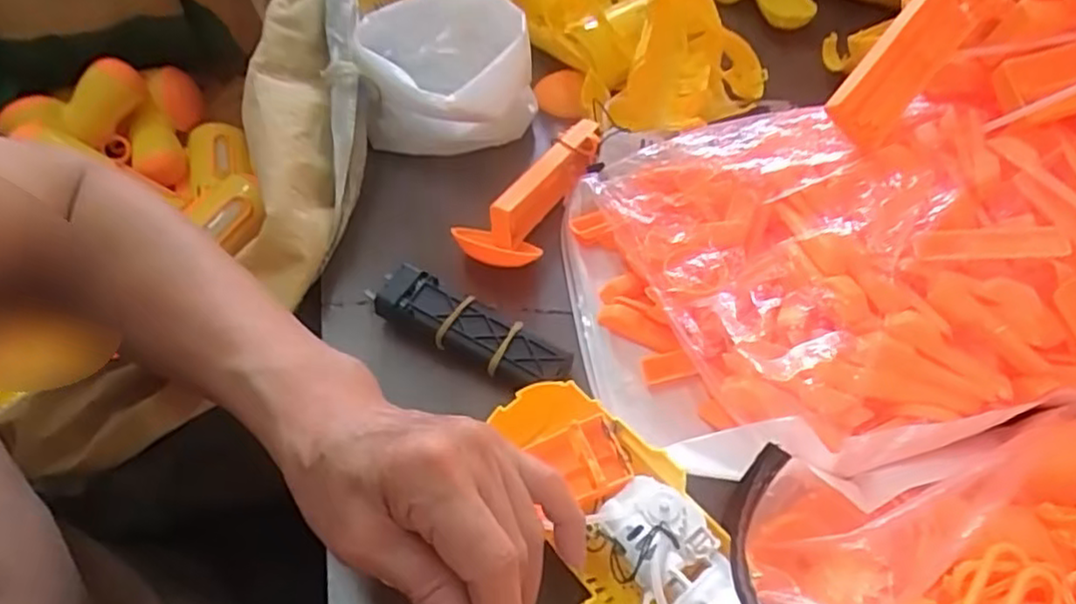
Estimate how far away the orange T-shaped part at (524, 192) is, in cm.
43.8
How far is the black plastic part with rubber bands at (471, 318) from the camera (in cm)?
38.3
